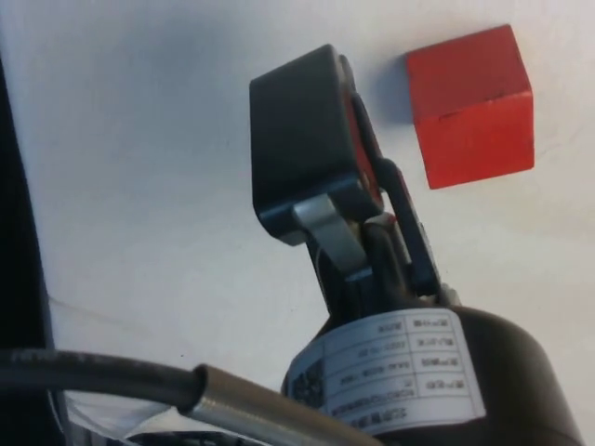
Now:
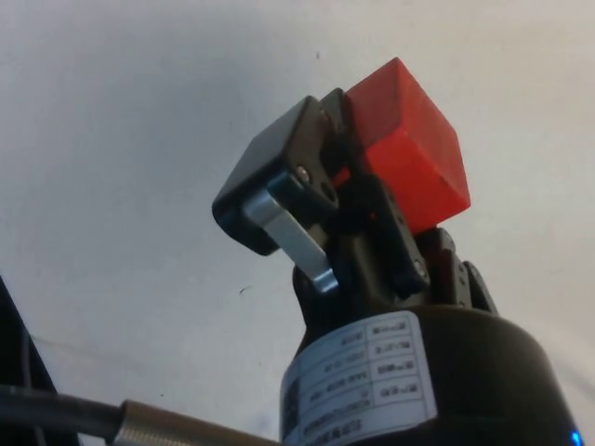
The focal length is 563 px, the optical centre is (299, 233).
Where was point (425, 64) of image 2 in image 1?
out of view
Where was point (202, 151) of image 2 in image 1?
[389, 110]
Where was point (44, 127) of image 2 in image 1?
[185, 28]
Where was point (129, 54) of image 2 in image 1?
out of view
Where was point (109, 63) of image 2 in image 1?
out of view
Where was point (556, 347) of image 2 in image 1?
out of view
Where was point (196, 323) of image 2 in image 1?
[263, 296]
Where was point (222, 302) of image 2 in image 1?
[307, 281]
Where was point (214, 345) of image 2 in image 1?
[271, 319]
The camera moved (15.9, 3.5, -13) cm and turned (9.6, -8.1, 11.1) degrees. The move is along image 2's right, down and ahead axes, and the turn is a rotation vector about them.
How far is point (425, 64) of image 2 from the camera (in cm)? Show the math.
Match in image 1: out of view, so can't triangulate
Estimated depth ≈ 39.4 cm
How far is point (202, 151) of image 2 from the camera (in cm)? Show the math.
Match in image 1: (389, 110)
Lens distortion: small
With the camera's turn undone = (389, 110) rotated by (-9.6, 8.1, -11.1) degrees = (453, 181)
Disparity in x = 453 - 202 = 251 px
Pixels from centre = 453 - 299 = 154 px
Depth = (focal length × move right - pixels from centre × move ahead) / disparity = (563 × 15.9 - 154 × (-13)) / 251 = (8951.7 - (-2002)) / 251 = 10953.7 / 251 = 43.6 cm
